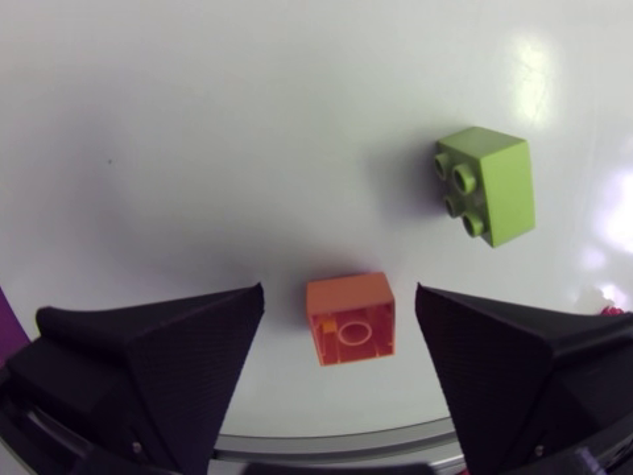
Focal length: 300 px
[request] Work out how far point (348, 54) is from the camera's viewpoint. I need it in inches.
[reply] I'd estimate 3 inches.
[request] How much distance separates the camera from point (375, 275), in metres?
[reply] Looks like 0.12 metres.
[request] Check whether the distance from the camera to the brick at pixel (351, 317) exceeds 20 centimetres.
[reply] No.
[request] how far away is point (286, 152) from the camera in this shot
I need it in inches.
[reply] About 4 inches from the camera.
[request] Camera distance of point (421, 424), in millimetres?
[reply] Close to 193 millimetres.
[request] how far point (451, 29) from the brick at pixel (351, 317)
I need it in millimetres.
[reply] Approximately 114 millimetres.
